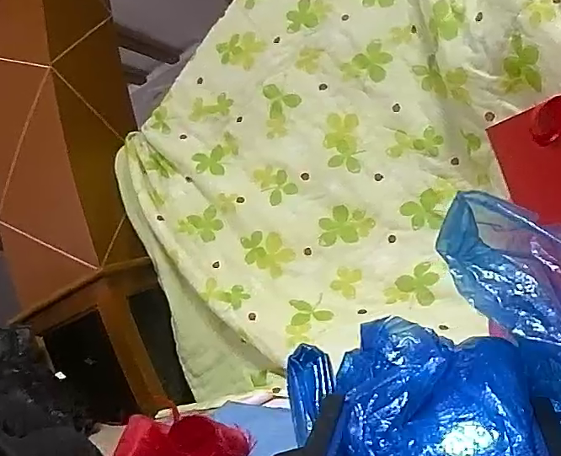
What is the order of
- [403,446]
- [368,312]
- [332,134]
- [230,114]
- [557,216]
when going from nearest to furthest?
[403,446], [557,216], [368,312], [332,134], [230,114]

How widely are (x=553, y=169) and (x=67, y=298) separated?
1279 mm

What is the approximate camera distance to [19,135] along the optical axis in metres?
1.365

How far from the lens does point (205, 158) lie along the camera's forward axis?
1366 mm

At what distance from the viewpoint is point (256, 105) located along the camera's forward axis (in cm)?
131.7

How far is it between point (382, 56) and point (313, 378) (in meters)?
1.169

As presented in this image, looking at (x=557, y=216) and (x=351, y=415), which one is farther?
(x=557, y=216)

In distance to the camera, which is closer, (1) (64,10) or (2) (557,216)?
(2) (557,216)

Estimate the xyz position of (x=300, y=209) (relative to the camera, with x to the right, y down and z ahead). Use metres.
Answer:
(0.047, -0.044, 1.243)

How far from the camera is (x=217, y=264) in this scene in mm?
1272

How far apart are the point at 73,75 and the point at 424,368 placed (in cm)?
154.6

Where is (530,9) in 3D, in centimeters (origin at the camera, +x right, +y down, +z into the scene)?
(36.2, -35.0, 67.8)

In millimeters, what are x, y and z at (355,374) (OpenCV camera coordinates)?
(17, 34, 114)

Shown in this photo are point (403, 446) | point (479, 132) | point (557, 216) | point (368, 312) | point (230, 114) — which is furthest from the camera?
point (230, 114)

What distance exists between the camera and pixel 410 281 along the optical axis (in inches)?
42.38

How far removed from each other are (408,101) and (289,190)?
0.357 meters

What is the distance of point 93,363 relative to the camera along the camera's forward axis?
1316 mm

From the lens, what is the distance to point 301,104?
4.141ft

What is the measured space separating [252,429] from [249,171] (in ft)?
2.198

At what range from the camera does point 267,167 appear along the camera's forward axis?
129.3 centimetres

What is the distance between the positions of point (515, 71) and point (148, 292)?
108.3 centimetres

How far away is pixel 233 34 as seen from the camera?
4.492 feet

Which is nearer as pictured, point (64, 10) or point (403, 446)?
point (403, 446)
